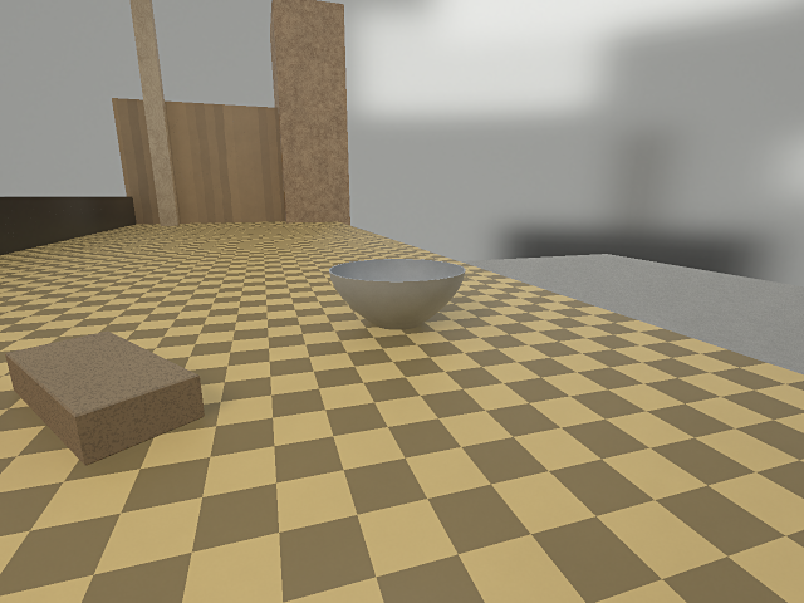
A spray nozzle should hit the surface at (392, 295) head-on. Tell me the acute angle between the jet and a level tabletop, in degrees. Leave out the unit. 24
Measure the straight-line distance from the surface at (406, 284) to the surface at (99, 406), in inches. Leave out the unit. 7.3
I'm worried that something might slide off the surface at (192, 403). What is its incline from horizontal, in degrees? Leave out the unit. 90
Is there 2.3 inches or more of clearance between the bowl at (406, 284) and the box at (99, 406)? yes
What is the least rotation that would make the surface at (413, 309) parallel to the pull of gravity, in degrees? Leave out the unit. 39
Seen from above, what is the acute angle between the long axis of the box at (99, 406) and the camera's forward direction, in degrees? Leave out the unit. 52
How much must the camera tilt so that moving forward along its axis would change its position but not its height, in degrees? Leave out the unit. 14
